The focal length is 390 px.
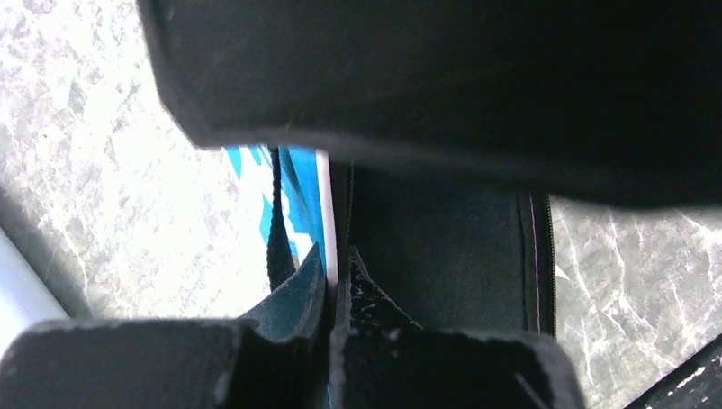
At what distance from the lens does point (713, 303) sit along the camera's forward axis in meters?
0.27

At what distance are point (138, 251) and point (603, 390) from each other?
1.165ft

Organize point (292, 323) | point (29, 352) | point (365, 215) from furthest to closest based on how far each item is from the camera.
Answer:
1. point (365, 215)
2. point (292, 323)
3. point (29, 352)

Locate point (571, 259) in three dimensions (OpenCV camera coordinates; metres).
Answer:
(0.144, 0.037, 0.267)

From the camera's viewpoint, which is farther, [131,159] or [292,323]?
[131,159]

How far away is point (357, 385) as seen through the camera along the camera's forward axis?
0.102ft

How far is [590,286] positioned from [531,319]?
0.05 meters

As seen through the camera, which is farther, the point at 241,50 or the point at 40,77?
the point at 40,77

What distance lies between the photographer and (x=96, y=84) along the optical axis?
266 millimetres

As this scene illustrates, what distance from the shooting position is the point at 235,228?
276 mm

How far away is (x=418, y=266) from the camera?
0.27m

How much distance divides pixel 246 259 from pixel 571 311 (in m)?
0.23

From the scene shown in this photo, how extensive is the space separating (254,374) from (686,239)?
1.045 ft

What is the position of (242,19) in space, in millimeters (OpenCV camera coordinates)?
(-14, -22, 47)

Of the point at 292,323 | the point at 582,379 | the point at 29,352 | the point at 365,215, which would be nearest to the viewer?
the point at 29,352

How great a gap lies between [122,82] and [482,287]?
0.29 metres

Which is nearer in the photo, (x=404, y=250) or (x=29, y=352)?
(x=29, y=352)

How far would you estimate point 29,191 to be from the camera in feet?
0.92

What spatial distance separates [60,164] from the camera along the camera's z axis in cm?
27.6

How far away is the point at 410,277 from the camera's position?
27.2 centimetres

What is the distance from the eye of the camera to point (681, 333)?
0.891 ft

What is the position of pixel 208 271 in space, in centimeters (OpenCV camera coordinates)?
(-11.2, 4.9, 28.3)
